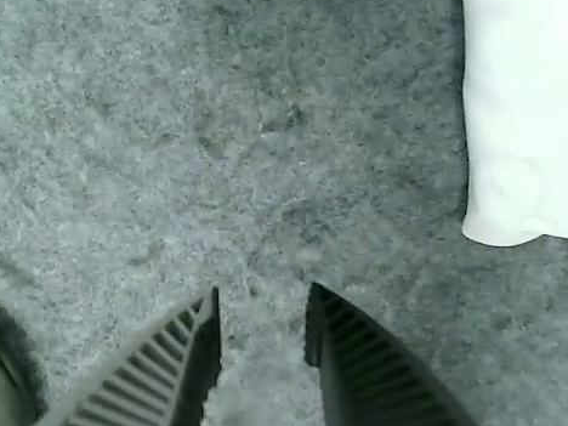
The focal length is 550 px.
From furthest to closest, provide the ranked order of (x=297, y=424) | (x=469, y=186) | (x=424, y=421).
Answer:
(x=297, y=424)
(x=469, y=186)
(x=424, y=421)

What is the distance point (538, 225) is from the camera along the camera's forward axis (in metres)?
0.227

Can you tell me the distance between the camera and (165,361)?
102 mm

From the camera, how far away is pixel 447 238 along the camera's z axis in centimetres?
22.8

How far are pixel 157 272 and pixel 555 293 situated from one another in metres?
0.168

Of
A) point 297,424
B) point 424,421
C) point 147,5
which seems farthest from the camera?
point 297,424

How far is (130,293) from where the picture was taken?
0.232m

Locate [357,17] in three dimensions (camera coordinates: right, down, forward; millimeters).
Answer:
(27, -73, 206)

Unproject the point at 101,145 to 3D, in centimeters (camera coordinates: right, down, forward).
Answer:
(-7.2, -2.7, 21.5)

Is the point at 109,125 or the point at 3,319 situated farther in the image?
the point at 3,319

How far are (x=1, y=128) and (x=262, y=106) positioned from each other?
0.338 feet

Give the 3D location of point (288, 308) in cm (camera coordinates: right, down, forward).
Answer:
(0.2, 4.1, 23.5)

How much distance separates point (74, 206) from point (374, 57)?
133mm

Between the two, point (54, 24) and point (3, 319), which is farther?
point (3, 319)

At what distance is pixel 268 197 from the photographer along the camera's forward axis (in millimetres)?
222

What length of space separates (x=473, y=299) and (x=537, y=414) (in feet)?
0.217

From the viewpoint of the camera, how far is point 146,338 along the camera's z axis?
0.108m

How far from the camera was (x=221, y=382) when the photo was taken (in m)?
0.243

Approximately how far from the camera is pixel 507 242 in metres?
0.229

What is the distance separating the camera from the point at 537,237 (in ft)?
0.752

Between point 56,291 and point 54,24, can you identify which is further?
point 56,291

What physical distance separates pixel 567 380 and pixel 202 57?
20.9 centimetres

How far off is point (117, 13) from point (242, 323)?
0.134m
